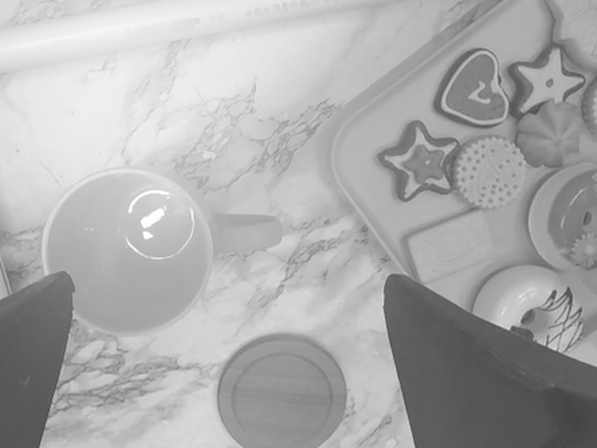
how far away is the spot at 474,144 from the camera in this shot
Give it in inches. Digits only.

13.7

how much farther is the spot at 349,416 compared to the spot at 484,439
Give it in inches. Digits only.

11.5

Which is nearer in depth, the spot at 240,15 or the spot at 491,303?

spot at 240,15

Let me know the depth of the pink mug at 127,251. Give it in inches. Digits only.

12.9

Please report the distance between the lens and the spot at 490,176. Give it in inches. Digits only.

13.8

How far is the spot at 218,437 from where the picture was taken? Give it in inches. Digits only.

14.7

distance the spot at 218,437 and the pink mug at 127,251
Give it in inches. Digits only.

6.0

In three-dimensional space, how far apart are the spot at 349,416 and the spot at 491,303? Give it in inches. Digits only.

5.0

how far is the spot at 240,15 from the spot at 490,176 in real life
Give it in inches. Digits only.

7.4

